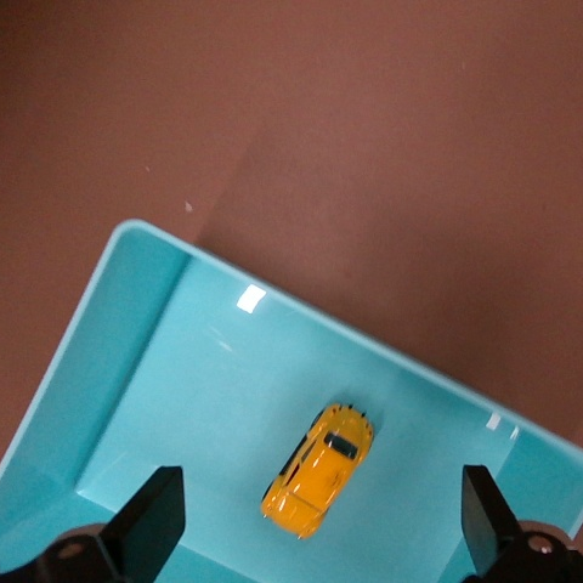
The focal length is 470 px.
Does the car at pixel (320, 469) fit in 80 millimeters of space side to side? Format: JSON
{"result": true}
Estimate how far from the lens the car at pixel (320, 469) is. Report lengths in millimetres. Format: JSON
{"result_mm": 316}
If you measured the car at pixel (320, 469) with a tape, what would you get along its longest side, in millimetres? Format: JSON
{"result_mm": 93}
